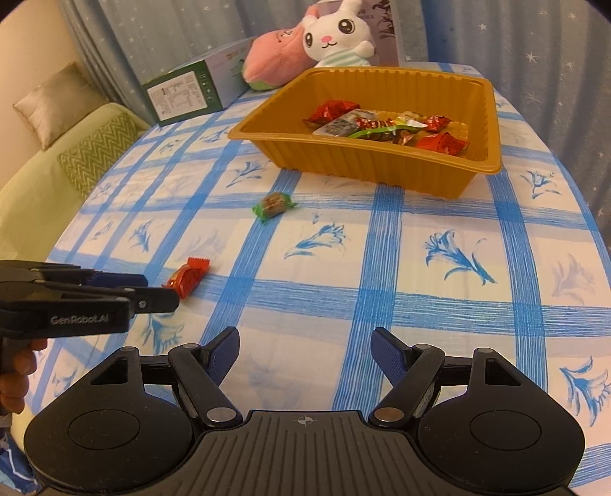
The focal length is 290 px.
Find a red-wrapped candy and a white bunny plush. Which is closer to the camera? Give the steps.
Red-wrapped candy: pixel (189, 276), depth ≈ 24.5 cm
White bunny plush: pixel (336, 34), depth ≈ 34.5 cm
Comparison: 24.5 < 34.5
Closer: red-wrapped candy
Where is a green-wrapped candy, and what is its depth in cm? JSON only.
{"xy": [274, 203], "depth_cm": 27.4}
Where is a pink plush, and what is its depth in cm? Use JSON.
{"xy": [275, 64], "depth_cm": 46.8}
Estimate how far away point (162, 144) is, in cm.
50.4
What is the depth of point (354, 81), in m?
0.348
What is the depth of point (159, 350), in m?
0.219
